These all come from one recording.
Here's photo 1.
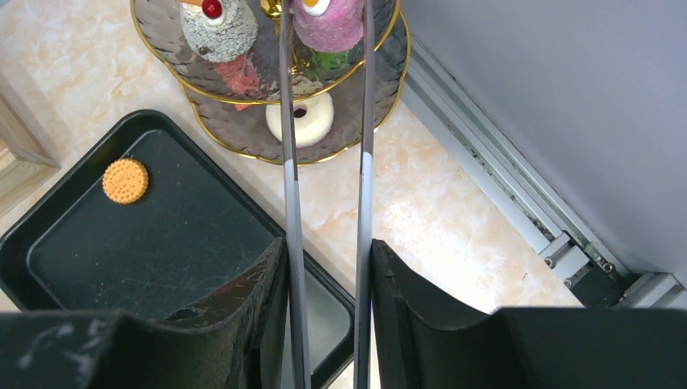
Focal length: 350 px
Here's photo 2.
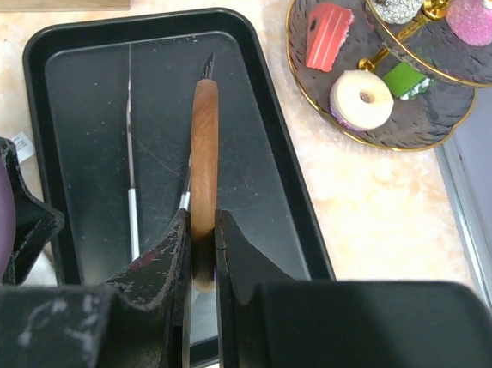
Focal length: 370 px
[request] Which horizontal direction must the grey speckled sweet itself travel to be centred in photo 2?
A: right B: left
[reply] B
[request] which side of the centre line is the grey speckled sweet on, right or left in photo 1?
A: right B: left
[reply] B
